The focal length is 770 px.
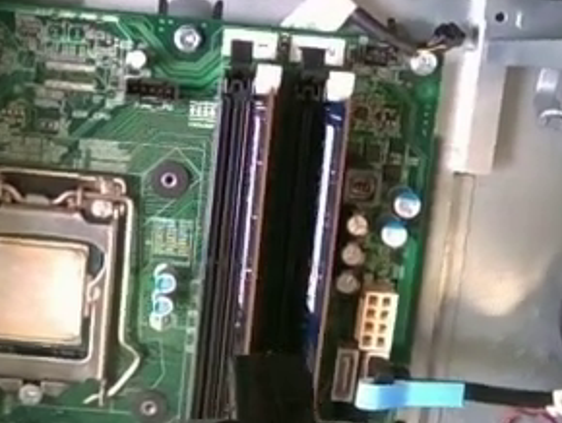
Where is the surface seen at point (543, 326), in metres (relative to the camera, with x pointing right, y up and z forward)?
(0.090, -0.039, 0.279)

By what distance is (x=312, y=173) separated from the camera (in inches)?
8.86

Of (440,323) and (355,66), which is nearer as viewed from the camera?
(355,66)

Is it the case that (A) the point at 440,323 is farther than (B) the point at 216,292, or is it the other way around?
(A) the point at 440,323

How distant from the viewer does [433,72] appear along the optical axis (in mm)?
238

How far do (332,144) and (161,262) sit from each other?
6.7cm

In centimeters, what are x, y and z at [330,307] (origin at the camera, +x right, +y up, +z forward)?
(1.5, -2.9, 24.0)

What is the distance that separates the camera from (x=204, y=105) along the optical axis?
231 mm

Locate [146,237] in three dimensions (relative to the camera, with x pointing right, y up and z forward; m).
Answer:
(-0.042, -0.008, 0.238)

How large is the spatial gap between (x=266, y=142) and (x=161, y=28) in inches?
1.88

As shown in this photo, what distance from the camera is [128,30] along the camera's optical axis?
0.224 m

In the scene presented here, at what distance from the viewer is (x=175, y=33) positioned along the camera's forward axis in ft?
0.737

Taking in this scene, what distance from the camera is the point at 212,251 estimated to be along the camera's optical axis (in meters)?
0.234

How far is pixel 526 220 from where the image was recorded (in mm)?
270

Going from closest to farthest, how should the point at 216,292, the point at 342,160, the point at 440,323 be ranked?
the point at 342,160 → the point at 216,292 → the point at 440,323

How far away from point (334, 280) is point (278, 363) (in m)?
0.083

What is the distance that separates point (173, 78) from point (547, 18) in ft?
0.386

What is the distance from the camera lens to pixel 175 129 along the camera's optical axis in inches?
9.12

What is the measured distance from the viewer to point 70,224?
9.02 inches

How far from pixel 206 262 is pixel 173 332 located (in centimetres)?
2.7

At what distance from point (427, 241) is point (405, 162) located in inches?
1.24

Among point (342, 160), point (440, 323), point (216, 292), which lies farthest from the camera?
point (440, 323)
